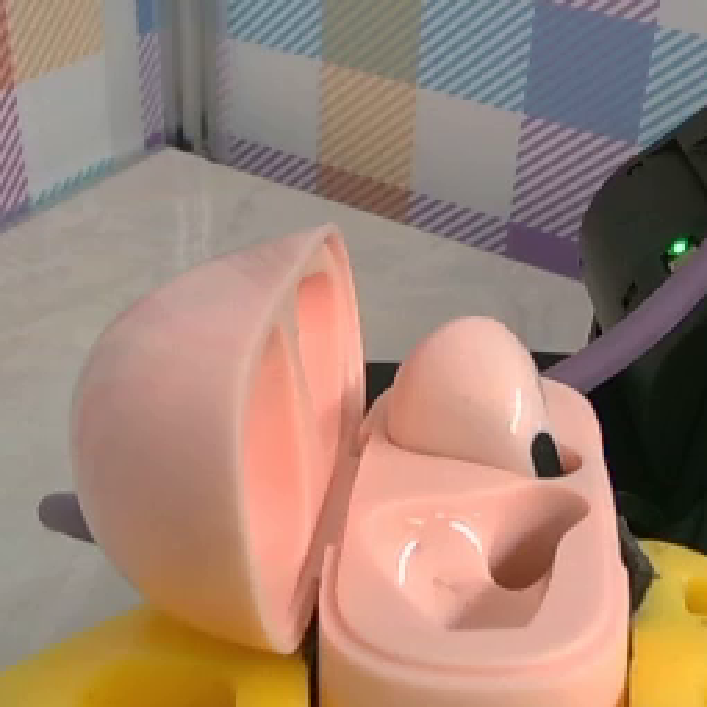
Q: Teleop here, how wide is the seated earbud at <467, 395> so I can set the jaws (millimeters)? Roughly is fine. Use a full sentence.
A: A gripper closing on the seated earbud at <467, 395> needs an opening of about 12 mm.
